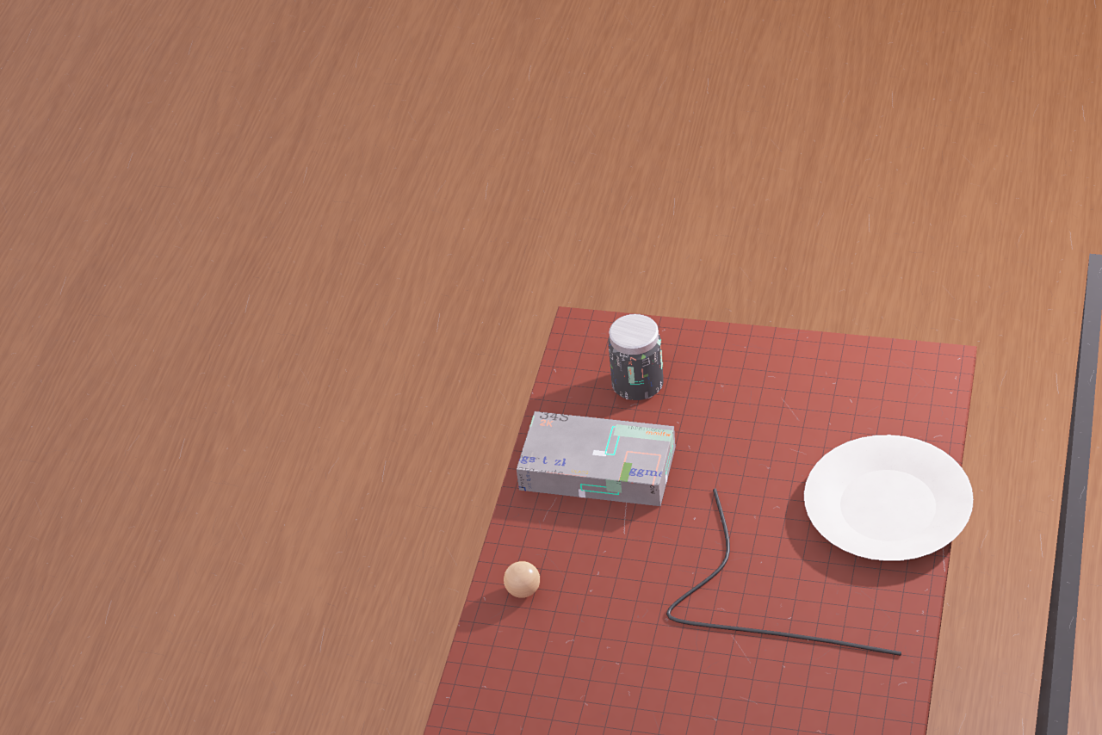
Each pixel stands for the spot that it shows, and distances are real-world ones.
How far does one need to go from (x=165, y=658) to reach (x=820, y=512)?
1449 mm

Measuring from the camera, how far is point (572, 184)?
4.54 m

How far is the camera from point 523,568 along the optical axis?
8.775 ft

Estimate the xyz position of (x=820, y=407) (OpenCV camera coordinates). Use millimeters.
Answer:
(341, 51, 2876)

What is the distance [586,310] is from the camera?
303.6 centimetres

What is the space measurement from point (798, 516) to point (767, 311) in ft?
4.96

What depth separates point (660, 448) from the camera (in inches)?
110.02

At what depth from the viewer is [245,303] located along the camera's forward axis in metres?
4.37

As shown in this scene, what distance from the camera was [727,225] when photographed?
441.3 cm

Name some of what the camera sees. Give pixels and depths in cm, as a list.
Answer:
- ball (522,579): 266.9 cm
- jar (635,357): 285.2 cm

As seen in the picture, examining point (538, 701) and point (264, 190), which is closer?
point (538, 701)

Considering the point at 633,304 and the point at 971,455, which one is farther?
the point at 633,304

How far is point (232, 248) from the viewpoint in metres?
4.49

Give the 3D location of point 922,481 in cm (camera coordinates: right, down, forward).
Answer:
(45.2, 13.9, 276.9)

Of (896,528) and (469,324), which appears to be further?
(469,324)

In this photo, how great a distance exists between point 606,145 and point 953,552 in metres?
1.25

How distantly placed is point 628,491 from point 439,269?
5.518ft

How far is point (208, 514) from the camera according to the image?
3.99m
